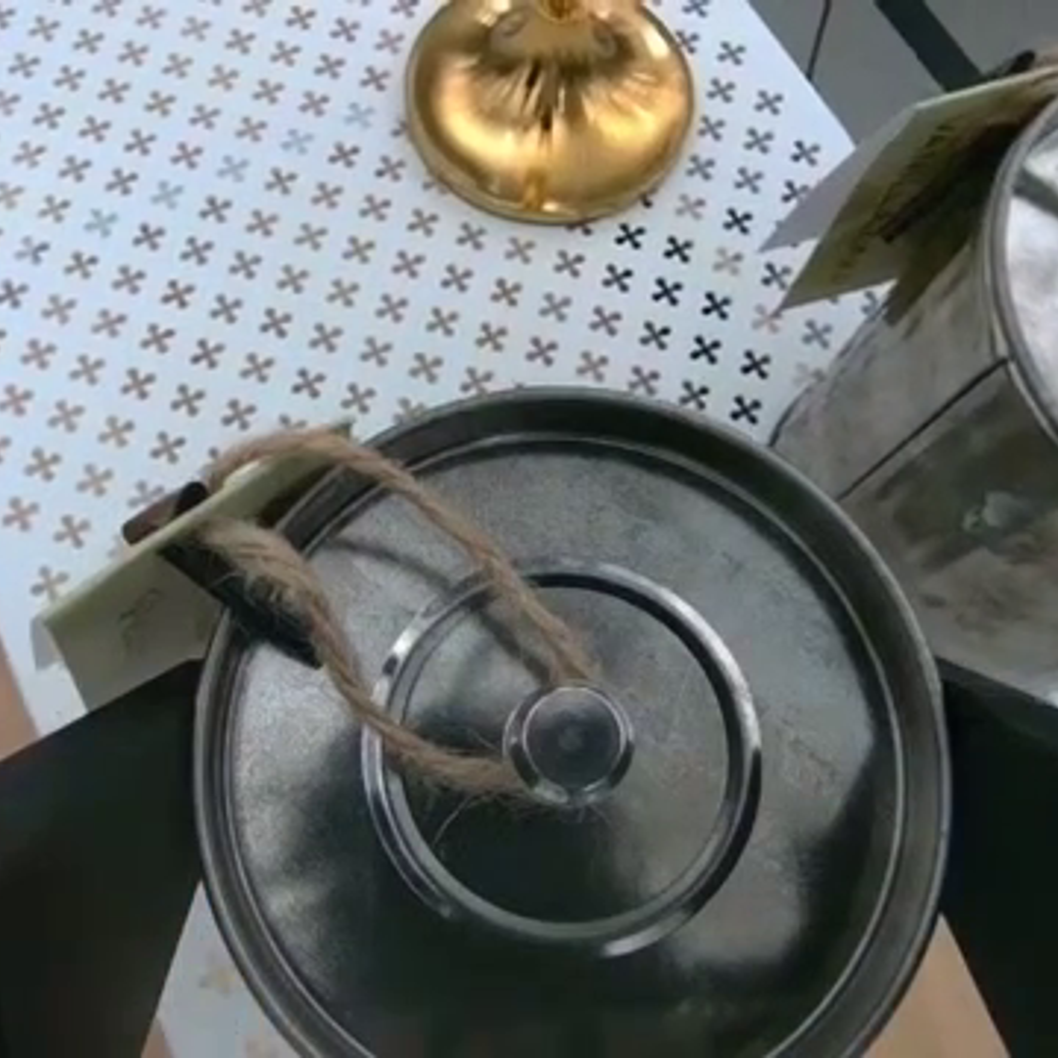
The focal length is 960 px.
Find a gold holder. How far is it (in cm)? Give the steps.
Position in the image: (545, 77)
Edges: (409, 111), (692, 111)
Apparent size = 692 - 409 = 283 px
True size ≈ 6.3 cm
Distance from the camera = focal length * true size / apparent size = 960 * 6.3 / 283 = 21.4 cm
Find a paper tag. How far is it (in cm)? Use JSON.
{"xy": [127, 627], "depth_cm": 9.7}
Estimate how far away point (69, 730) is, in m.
0.084
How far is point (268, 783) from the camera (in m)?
0.092
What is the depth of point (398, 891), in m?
0.090
